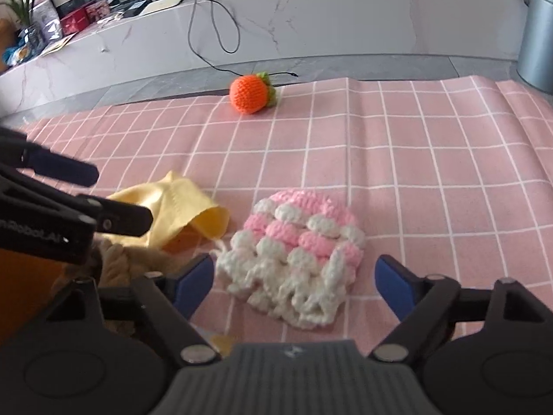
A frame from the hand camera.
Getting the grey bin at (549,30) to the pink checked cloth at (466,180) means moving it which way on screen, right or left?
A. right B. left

B

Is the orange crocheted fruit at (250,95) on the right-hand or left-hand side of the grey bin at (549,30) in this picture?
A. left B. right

A

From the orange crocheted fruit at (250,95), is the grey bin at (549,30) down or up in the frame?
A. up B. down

A

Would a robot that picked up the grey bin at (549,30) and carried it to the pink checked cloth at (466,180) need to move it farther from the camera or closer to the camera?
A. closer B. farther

A

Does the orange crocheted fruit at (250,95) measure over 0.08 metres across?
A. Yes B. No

B

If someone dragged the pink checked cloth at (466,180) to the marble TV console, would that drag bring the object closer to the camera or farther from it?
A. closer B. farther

B

